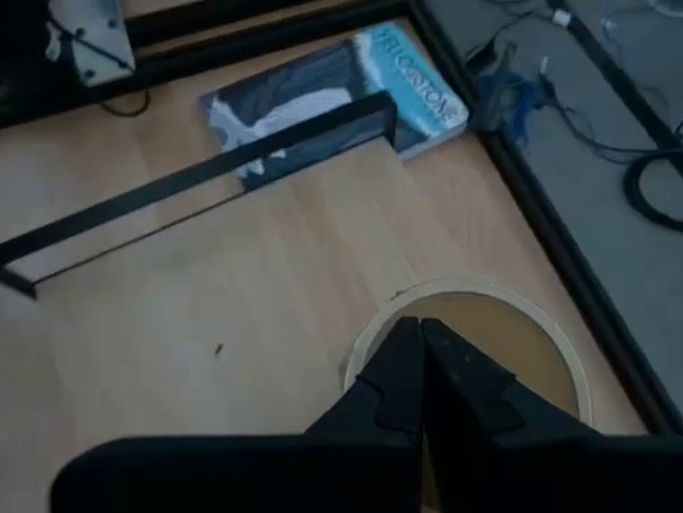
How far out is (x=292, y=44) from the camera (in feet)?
1.578

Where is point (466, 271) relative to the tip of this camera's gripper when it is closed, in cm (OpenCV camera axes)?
(4.6, -1.1, 12.7)

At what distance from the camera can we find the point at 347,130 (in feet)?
0.817

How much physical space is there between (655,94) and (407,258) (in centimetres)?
162.0

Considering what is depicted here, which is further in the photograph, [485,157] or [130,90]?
[130,90]

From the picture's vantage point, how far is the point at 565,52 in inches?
58.71

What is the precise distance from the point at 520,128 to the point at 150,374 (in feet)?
4.536

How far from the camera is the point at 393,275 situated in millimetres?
234

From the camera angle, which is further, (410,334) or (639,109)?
(639,109)

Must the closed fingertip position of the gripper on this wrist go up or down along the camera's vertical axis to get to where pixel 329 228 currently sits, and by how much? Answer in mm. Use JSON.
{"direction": "up", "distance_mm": 33}

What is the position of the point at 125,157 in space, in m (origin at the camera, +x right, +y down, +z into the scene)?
(-0.198, -0.091, 0.441)

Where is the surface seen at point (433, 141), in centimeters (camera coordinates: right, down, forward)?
(8.6, -10.6, 42.3)

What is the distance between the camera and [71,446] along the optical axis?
1.142ft

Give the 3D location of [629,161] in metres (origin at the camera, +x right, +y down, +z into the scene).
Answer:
(0.867, -0.284, 1.321)

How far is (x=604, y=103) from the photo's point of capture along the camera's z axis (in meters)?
1.407

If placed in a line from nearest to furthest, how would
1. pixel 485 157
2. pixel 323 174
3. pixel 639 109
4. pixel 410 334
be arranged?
pixel 410 334 → pixel 323 174 → pixel 485 157 → pixel 639 109

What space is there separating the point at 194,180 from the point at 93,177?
267mm

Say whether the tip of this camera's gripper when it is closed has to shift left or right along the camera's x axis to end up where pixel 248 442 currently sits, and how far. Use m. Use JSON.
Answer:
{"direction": "left", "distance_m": 0.026}

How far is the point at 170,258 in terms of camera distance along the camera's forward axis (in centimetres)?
24.1

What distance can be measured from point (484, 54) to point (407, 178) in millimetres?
1424

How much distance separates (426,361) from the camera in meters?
0.083

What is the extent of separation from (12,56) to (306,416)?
404 mm

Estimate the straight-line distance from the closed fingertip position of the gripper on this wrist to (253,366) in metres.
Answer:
0.131

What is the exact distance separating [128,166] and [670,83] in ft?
5.546

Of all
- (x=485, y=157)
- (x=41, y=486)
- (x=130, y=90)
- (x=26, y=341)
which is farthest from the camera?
(x=130, y=90)

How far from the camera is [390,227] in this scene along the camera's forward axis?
0.804 ft

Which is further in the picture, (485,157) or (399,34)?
(399,34)
